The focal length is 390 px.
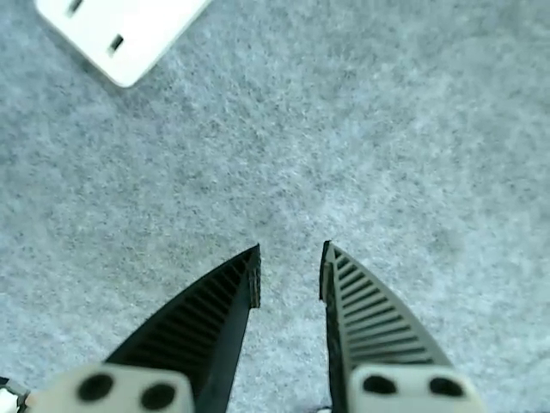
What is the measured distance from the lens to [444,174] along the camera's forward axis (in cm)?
12.6

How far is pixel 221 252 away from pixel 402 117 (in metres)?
0.084

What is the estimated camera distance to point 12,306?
7.37 inches

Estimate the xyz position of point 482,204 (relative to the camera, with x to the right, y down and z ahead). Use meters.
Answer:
(0.069, -0.001, 0.130)

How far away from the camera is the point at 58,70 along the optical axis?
123 mm

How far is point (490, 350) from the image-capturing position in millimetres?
166

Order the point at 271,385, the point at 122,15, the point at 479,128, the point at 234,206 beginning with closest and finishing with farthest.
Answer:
the point at 122,15 < the point at 479,128 < the point at 234,206 < the point at 271,385

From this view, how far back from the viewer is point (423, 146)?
0.398 ft

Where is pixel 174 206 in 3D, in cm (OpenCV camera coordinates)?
(-3.8, -0.1, 14.6)

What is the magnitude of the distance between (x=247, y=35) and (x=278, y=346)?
133 millimetres

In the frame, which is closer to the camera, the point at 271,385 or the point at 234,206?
the point at 234,206

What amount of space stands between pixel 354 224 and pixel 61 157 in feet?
0.354

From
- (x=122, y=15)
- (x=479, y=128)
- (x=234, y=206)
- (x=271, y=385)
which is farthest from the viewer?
(x=271, y=385)

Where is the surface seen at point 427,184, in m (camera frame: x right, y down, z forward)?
(0.050, -0.008, 0.128)

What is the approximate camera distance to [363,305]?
3.91 inches

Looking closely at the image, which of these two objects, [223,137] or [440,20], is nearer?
[440,20]

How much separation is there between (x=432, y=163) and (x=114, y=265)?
0.431 feet

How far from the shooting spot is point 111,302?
7.00 inches

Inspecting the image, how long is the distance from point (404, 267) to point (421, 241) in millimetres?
13

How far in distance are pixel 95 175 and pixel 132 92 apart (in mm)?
36

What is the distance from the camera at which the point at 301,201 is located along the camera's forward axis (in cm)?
13.7

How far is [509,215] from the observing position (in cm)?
13.1

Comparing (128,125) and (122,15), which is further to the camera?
(128,125)
